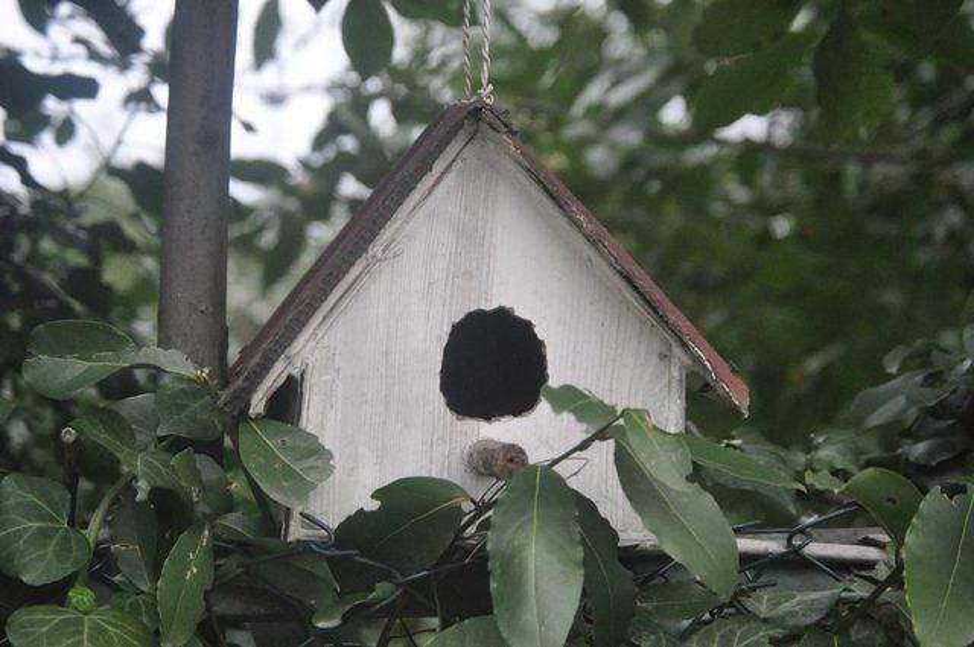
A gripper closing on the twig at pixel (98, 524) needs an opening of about 0.004 m.
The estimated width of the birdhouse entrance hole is 0.046 m.
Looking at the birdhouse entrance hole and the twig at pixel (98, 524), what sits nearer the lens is the twig.
